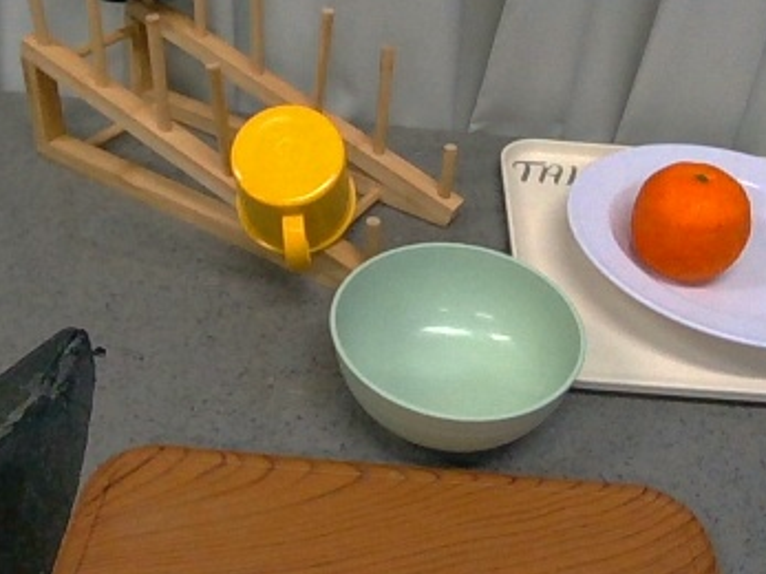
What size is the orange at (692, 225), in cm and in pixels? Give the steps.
Physical size ≈ 8.0 cm
Opposite edges: (692, 162), (692, 283)
Apparent size = 283 - 162 = 121 px
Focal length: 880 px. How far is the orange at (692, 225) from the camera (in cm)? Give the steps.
Distance from the camera = focal length · physical size / apparent size = 880 · 8.0 / 121 = 58.2 cm
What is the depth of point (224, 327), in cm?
54.7
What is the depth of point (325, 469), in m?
0.446
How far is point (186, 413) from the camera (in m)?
0.484
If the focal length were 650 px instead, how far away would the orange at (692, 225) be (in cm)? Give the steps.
Distance from the camera = focal length · physical size / apparent size = 650 · 8.0 / 121 = 43.0 cm
